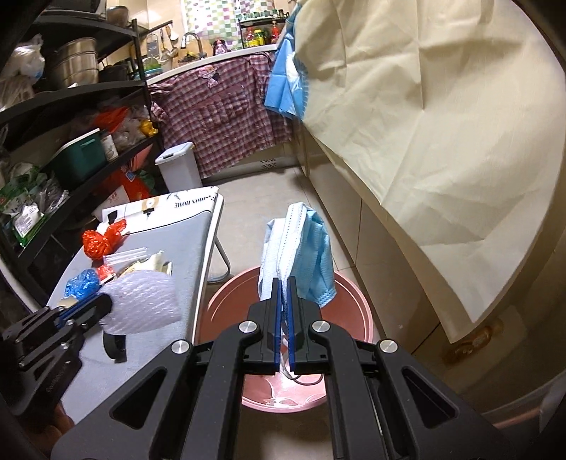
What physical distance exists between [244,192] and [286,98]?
0.63 metres

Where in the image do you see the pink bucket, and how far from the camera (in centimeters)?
(350,308), 32.2 centimeters

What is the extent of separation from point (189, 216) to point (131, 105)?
114.1 centimetres

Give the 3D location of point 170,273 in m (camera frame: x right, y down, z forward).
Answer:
(-0.190, 0.070, 0.329)

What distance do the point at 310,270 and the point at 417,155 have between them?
0.12 metres

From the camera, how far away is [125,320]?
0.14m

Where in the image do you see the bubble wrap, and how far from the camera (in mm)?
(142, 304), 154 mm

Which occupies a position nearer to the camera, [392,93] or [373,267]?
[392,93]

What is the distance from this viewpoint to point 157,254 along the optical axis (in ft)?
1.05

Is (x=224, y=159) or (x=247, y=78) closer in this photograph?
(x=247, y=78)

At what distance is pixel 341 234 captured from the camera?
2.192ft

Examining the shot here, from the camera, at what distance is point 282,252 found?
0.13 m

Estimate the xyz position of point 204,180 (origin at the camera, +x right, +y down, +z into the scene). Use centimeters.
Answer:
(-53.1, -35.1, 137.9)

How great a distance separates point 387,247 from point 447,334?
25.3 cm

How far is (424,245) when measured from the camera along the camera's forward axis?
0.428 feet

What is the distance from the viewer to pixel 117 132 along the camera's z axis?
761 millimetres

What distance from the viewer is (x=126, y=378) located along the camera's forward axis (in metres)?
0.18

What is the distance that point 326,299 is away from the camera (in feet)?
0.50

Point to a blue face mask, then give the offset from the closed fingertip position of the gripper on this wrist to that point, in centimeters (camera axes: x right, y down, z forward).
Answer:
[301,255], offset (1.1, -2.1, 1.1)

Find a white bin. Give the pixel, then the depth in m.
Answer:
(177, 170), 1.071 m

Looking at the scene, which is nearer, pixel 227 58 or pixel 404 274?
pixel 404 274

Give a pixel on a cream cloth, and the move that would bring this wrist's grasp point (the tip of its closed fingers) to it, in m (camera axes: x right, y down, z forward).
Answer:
(425, 124), offset (0.111, -0.121, -0.001)
